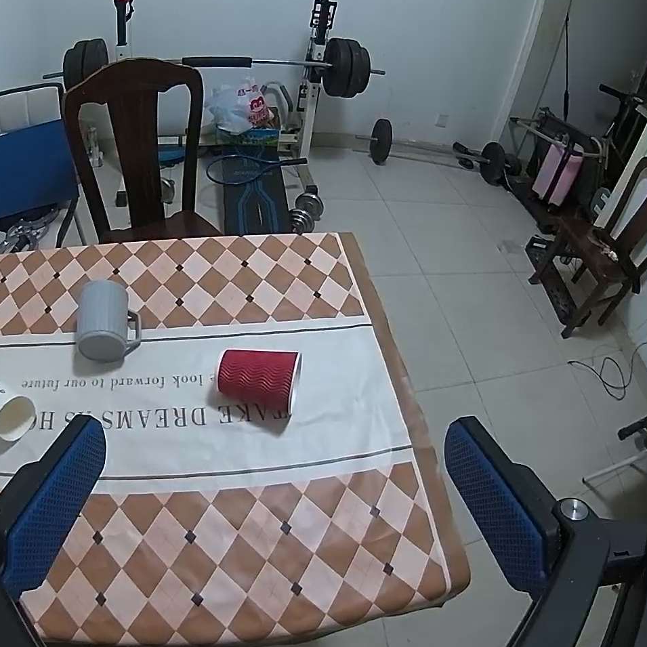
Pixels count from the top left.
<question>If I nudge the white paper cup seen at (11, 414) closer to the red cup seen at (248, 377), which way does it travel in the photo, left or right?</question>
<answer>right</answer>
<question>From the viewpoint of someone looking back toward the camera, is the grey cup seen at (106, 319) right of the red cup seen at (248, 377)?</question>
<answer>yes</answer>
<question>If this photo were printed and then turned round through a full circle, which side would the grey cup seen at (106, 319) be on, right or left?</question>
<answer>left</answer>
